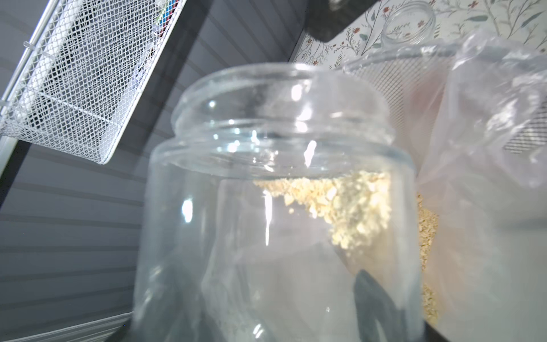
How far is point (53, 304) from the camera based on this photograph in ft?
1.34

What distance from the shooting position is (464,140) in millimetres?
137

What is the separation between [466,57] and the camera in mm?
126

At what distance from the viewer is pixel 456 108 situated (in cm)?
13.3

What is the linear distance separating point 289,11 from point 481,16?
45.8 cm

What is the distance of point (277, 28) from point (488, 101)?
60.7 cm

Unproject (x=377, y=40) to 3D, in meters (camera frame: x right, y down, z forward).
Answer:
(0.264, -0.309, 0.487)

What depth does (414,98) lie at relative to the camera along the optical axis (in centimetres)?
18.3

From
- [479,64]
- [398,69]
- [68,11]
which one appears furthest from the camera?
[68,11]

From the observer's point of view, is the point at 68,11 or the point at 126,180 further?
the point at 126,180

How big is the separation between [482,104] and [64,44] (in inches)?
19.16

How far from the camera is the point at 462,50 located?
127 millimetres

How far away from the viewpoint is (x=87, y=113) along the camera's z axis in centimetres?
27.7

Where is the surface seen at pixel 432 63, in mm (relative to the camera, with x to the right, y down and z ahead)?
(122, -77, 146)

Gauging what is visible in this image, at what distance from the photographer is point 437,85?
0.516ft

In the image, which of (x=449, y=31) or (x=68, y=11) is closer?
(x=68, y=11)

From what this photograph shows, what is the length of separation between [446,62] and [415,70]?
2.1 cm

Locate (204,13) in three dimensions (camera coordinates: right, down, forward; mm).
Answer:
(-156, -335, 435)

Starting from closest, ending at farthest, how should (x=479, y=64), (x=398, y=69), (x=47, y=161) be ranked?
(x=479, y=64), (x=398, y=69), (x=47, y=161)

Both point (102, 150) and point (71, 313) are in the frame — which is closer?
point (102, 150)

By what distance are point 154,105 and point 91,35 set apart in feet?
0.47

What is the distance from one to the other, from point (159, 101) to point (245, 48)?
0.27 meters

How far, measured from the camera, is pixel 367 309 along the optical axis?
8.1 cm
